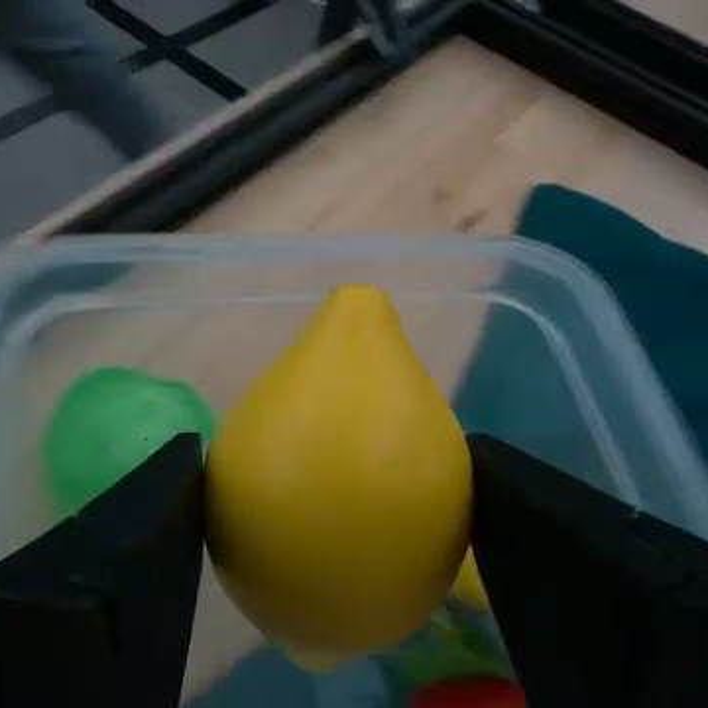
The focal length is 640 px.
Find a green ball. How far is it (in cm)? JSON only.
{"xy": [122, 412], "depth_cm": 16.4}
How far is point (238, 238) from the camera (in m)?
0.17
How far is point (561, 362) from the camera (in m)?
0.18
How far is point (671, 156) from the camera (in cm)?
34.3
